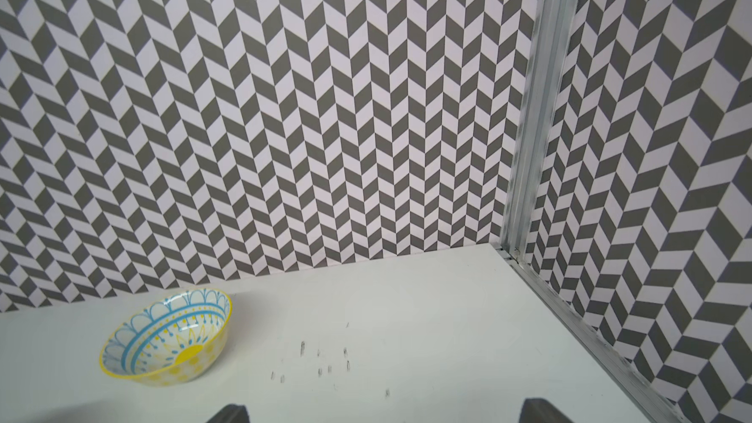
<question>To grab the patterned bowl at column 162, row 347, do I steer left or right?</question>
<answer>left</answer>
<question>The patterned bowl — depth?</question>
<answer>roughly 33 centimetres</answer>
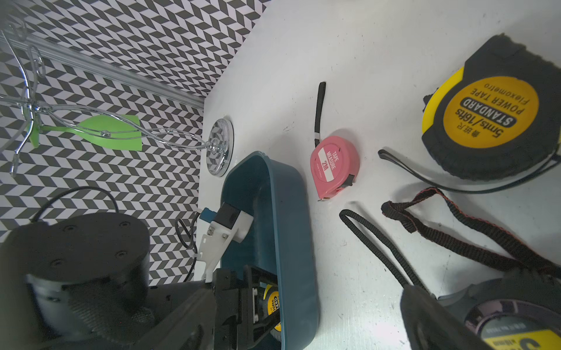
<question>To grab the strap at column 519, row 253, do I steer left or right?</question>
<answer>right</answer>
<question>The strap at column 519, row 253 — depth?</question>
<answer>roughly 12 centimetres</answer>
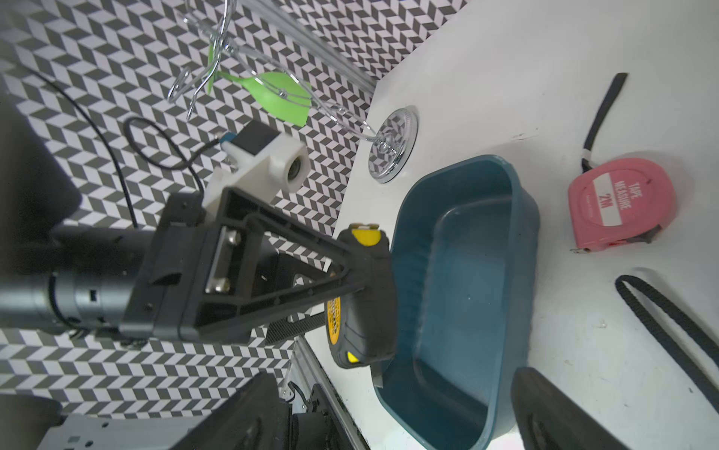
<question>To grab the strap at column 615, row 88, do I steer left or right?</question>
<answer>right</answer>
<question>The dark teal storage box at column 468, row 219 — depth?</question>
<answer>roughly 30 centimetres</answer>
